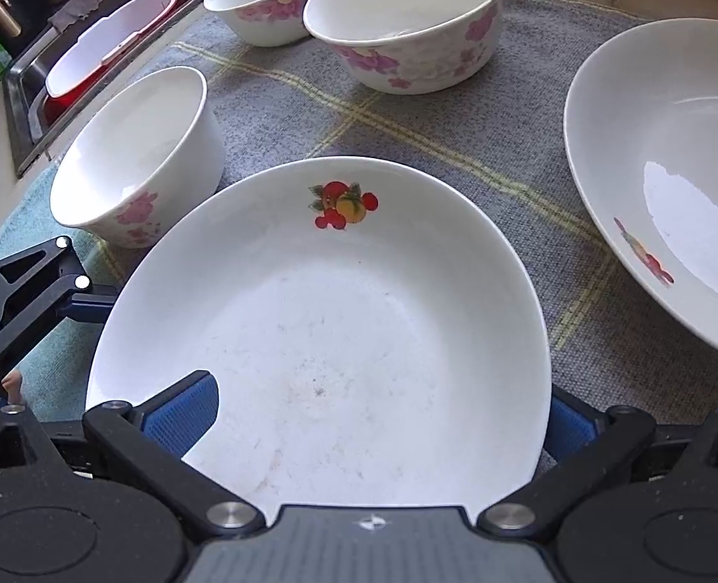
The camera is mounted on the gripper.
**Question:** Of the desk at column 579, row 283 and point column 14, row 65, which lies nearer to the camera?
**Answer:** desk at column 579, row 283

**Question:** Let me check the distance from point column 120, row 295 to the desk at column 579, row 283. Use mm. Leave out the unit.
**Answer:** 188

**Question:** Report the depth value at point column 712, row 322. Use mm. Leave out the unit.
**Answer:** 117

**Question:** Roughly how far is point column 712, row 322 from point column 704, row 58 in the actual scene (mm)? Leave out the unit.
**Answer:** 143

